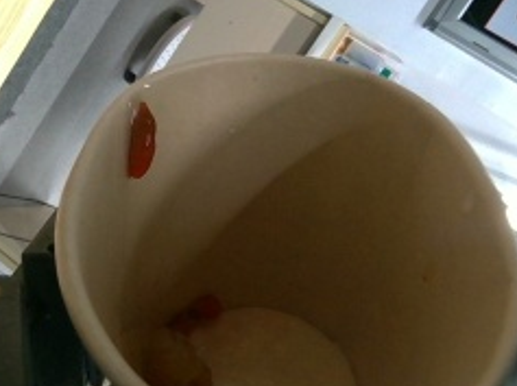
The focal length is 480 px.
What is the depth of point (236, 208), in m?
0.14
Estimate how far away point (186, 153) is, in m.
0.11
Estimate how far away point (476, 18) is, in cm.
130.3
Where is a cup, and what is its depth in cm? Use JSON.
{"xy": [308, 208], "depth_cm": 13.7}
